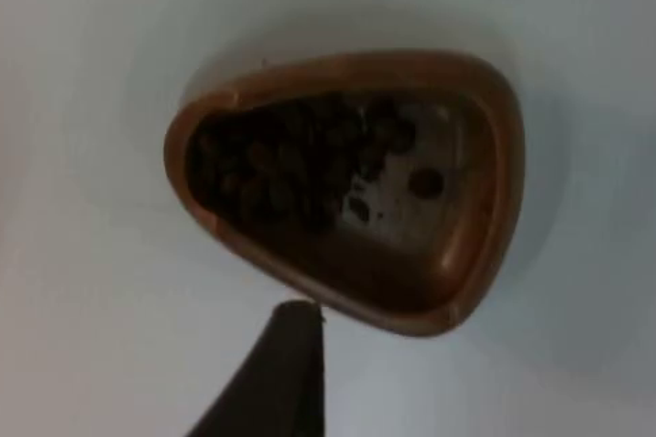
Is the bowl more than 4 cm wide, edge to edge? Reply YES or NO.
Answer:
YES
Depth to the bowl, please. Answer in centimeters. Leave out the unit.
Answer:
23.2
